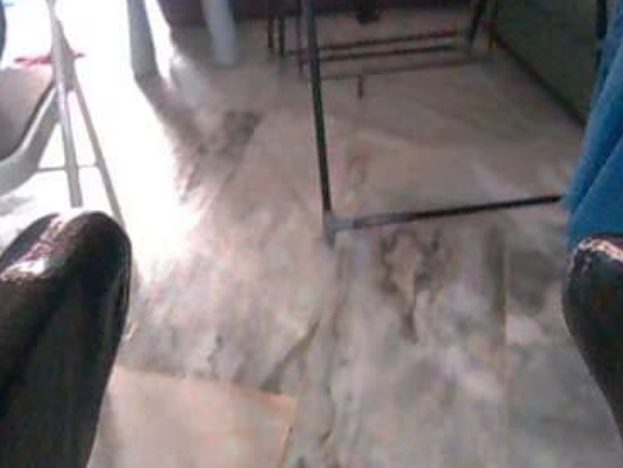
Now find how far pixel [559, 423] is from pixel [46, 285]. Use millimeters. Around 1014 mm
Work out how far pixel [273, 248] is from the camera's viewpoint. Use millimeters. Around 1300 mm
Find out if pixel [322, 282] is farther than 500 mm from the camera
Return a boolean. True
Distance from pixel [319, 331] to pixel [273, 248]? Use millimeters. Around 231 mm
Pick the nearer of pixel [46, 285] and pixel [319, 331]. Pixel [46, 285]
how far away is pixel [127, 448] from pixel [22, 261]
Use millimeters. Around 962 mm
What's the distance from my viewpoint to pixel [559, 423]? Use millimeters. Around 977 mm
